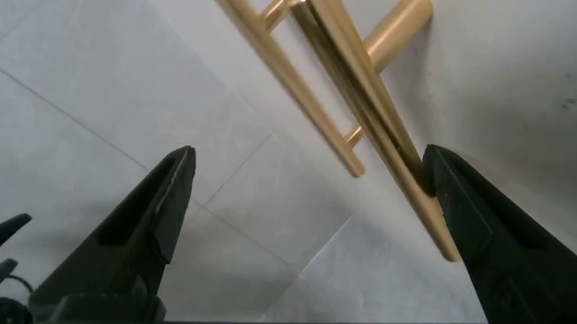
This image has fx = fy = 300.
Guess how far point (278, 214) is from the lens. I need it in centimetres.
~73.3 cm.
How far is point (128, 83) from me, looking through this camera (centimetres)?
~48.5 cm.
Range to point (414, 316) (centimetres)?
~63.5 cm.
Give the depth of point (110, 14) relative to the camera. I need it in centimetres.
~43.7 cm.
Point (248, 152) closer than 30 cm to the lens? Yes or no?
No.
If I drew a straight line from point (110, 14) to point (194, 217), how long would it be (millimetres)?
~393 mm.
